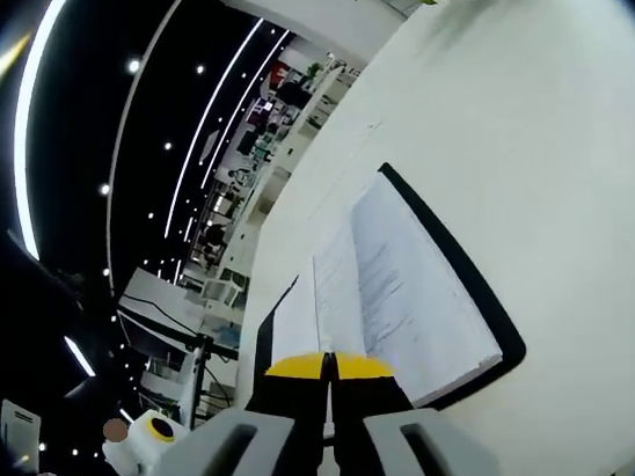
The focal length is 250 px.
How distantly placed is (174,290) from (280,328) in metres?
4.93

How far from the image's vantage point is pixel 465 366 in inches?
4.71

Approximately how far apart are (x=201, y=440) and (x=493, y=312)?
0.563 feet

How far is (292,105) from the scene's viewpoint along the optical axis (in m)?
4.10

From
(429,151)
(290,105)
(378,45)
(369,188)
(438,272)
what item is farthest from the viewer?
(290,105)

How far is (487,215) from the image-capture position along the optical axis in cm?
16.4

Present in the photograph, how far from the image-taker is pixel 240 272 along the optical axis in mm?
2989

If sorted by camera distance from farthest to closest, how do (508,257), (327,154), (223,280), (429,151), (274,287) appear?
1. (223,280)
2. (327,154)
3. (274,287)
4. (429,151)
5. (508,257)

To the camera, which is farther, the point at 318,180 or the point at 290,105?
the point at 290,105

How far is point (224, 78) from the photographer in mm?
3964

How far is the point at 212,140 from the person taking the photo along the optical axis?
5.91m

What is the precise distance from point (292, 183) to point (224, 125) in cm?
610.0

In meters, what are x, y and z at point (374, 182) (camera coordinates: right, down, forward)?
(0.084, -0.083, 0.348)

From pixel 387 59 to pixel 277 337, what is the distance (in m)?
0.87

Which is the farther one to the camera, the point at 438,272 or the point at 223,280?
the point at 223,280

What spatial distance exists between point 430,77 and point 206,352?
0.84 metres

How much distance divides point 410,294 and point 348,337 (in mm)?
91

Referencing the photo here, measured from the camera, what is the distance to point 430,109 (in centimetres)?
29.9

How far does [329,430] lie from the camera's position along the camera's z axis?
0.671 ft

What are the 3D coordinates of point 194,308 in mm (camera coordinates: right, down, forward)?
(-2416, 1351, 4203)

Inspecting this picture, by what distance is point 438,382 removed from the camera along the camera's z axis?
13.0 centimetres

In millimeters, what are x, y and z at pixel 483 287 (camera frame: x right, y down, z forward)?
(118, 34, 142)
